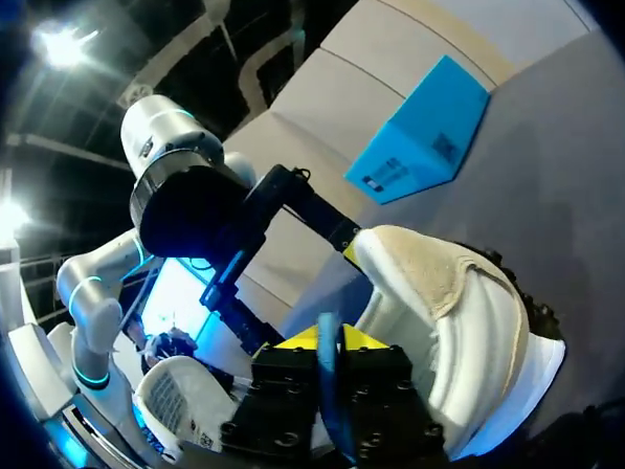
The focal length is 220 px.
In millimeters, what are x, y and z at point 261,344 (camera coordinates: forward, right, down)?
(147, -40, 81)

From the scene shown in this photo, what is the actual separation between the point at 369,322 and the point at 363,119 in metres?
1.964

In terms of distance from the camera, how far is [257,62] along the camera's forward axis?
360.0 centimetres

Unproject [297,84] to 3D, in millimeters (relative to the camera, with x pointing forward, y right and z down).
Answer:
(1710, -169, -1399)

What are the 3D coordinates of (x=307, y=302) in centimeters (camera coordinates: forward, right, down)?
(72.3, -2.0, 22.8)

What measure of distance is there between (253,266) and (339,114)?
1.553 metres

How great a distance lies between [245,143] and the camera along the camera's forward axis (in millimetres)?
1672

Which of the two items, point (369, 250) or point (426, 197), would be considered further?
point (426, 197)

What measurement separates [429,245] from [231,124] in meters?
5.350

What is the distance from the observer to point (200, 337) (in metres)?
1.768

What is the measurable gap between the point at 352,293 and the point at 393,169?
0.262 metres

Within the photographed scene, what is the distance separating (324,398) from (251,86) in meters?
5.447

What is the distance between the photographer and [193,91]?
307.7 centimetres

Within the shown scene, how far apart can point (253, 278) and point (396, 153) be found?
1.867 metres

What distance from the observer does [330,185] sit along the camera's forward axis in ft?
5.716

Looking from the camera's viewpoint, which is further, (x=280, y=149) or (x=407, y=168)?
(x=280, y=149)

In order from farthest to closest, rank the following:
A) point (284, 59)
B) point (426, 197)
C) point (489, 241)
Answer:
point (284, 59) → point (426, 197) → point (489, 241)

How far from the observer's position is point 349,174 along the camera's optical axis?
597 mm

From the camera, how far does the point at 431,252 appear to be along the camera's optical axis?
0.069 meters

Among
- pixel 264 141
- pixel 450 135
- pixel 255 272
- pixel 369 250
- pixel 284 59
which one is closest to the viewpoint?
pixel 369 250

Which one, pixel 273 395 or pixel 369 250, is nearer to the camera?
pixel 273 395

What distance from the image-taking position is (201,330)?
177.2 cm

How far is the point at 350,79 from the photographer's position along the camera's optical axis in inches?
63.12
